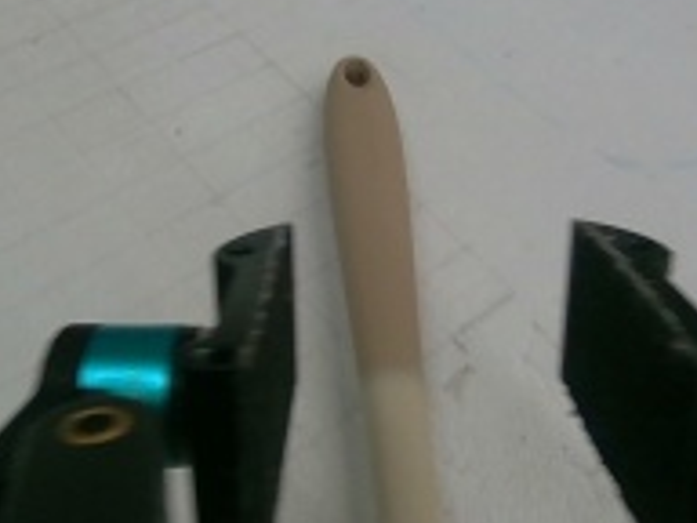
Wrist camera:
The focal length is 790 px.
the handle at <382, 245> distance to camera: 8.6 inches
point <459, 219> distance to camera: 9.3 inches
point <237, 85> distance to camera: 10.5 inches
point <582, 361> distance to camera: 4.2 inches
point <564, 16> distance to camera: 11.7 inches
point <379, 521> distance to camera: 7.2 inches
